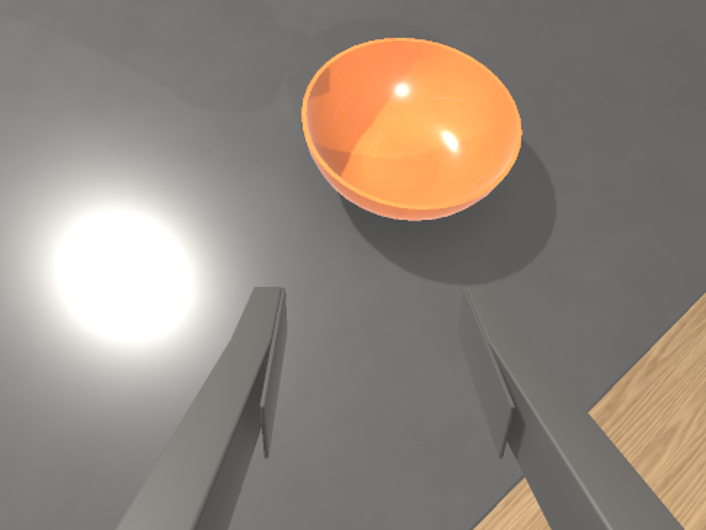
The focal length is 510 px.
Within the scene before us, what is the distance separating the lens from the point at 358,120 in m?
0.414

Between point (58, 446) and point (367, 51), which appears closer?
point (58, 446)

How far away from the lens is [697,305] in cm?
113.5

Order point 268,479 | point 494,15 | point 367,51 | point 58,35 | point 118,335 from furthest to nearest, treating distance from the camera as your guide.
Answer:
point 494,15
point 58,35
point 367,51
point 118,335
point 268,479

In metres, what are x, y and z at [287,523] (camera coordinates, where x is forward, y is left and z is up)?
(0.293, 0.038, -0.149)

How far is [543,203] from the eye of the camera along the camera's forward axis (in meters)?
0.404

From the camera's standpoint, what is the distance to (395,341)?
34.6cm

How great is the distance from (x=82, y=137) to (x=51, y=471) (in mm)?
248

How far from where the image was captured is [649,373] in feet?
3.470

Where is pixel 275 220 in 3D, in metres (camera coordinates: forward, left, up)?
(0.381, 0.058, 0.033)

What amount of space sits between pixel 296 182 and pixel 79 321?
181mm

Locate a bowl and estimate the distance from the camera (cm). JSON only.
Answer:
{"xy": [411, 128], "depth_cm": 42.2}

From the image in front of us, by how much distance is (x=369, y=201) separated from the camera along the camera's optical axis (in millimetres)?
330

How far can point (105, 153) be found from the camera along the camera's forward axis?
398mm

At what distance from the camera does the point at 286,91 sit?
0.438 meters

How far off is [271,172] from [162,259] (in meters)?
0.106

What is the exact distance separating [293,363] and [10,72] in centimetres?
34.8

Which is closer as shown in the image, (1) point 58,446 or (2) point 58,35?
(1) point 58,446
